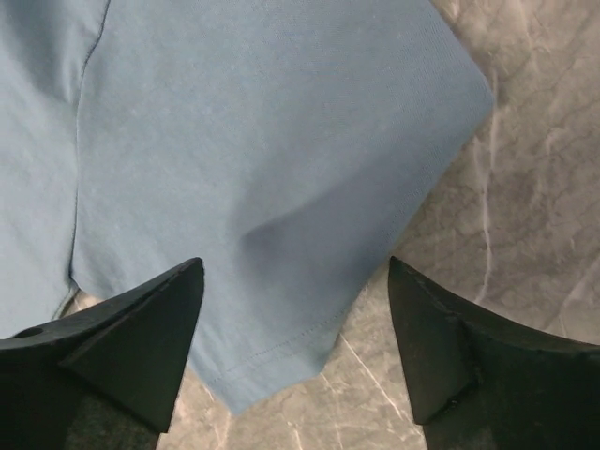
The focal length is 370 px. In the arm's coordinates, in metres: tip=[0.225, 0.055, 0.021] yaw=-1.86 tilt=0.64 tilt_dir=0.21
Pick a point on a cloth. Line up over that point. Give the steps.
Cloth: at (267, 140)
Spot straight below the gripper: (308, 254)
Error right in the picture ≈ -0.018 m
Error up in the picture ≈ 0.049 m
Picture right, in the arm's axes = (cos(yaw), sin(yaw)) = (cos(-1.86), sin(-1.86)) = (-0.285, -0.958)
Picture up, in the arm's axes = (-sin(yaw), cos(yaw)) = (0.958, -0.285)
Move = error right × picture right + error up × picture up = -0.018 × (-0.285, -0.958) + 0.049 × (0.958, -0.285) = (0.052, 0.003) m
Target = tip + move = (0.225, 0.055) + (0.052, 0.003) = (0.277, 0.058) m
Distance to move = √(0.052² + 0.003²) = 0.052 m
Lined up to begin with (within 0.02 m)? 0.052 ≥ 0.02, so no
